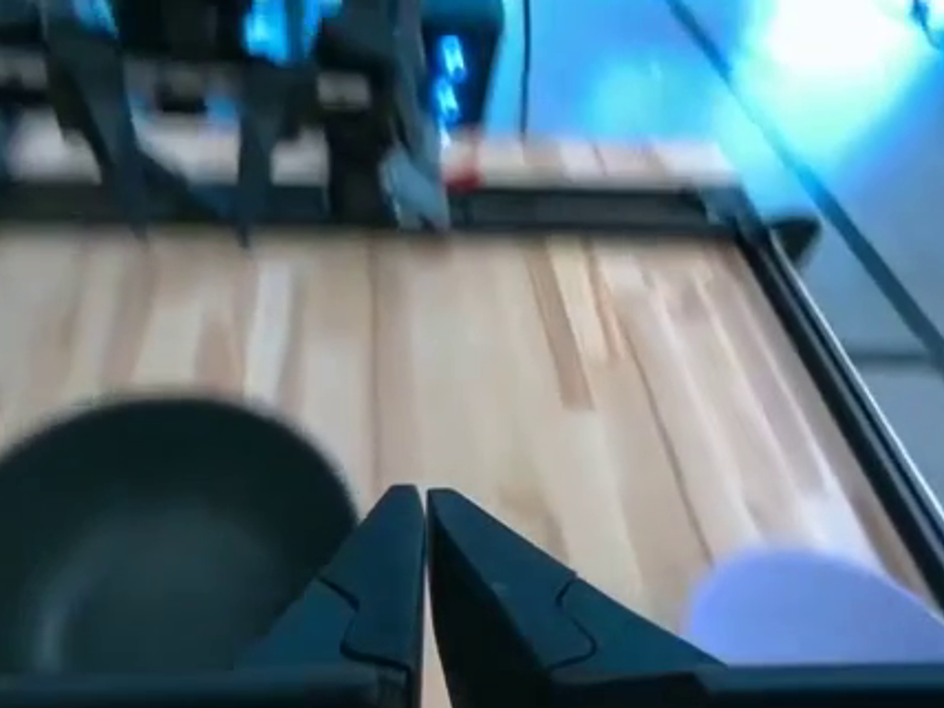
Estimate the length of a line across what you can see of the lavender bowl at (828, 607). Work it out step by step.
Physical size ≈ 12.1 cm
Opposite edges: (691, 607), (927, 607)
Size in the image = 927 - 691 = 236 px
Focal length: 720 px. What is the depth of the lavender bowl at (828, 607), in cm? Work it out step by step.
Depth = focal length * physical size / size in the image = 720 * 12.1 / 236 = 36.9 cm
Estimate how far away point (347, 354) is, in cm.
57.2
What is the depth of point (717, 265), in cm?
66.6
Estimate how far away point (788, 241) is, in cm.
66.8
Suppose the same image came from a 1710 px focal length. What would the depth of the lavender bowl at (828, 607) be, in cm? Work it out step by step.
Depth = focal length * physical size / size in the image = 1710 * 12.1 / 236 = 87.7 cm
